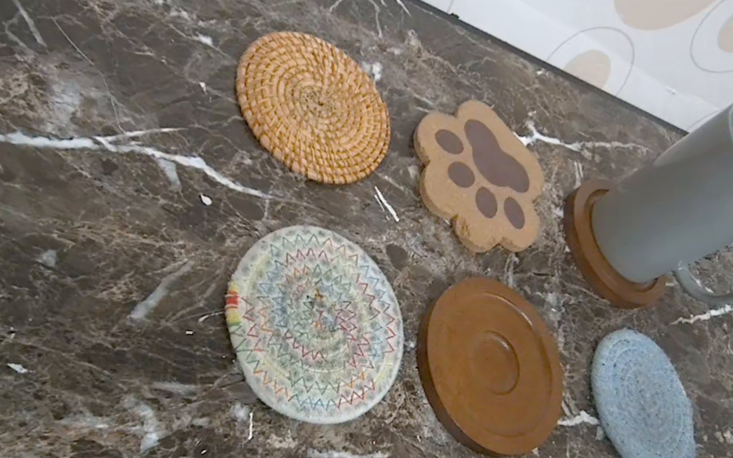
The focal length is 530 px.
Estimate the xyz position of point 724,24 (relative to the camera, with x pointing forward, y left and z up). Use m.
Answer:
(0.555, -0.349, 0.179)

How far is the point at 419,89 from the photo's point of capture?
42.4 cm

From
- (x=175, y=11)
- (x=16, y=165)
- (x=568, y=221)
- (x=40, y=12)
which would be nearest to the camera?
(x=16, y=165)

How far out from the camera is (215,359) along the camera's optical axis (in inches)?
10.14

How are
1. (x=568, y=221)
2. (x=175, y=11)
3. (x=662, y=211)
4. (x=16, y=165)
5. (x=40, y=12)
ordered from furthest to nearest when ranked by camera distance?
(x=568, y=221) > (x=662, y=211) > (x=175, y=11) > (x=40, y=12) > (x=16, y=165)

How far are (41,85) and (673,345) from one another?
48.2 cm

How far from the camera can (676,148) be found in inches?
15.52

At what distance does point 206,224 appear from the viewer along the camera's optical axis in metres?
0.290

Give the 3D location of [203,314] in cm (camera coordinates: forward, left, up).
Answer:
(26.6, 8.3, -4.2)

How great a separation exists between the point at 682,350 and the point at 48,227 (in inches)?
18.60

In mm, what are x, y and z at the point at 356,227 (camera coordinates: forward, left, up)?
(337, 7, -1)

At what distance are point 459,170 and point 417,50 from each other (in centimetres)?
10.5

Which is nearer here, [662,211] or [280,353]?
[280,353]

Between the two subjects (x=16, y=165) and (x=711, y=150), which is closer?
(x=16, y=165)

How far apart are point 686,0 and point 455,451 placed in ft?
1.525

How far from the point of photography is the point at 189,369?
0.249 meters

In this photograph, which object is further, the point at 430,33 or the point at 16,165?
the point at 430,33

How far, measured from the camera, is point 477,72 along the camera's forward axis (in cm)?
47.0

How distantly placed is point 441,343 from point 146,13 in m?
0.254

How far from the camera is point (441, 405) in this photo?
0.297 m

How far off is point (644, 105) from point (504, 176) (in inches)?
12.05

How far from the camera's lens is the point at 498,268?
14.97 inches

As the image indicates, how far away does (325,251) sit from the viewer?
30.8 cm
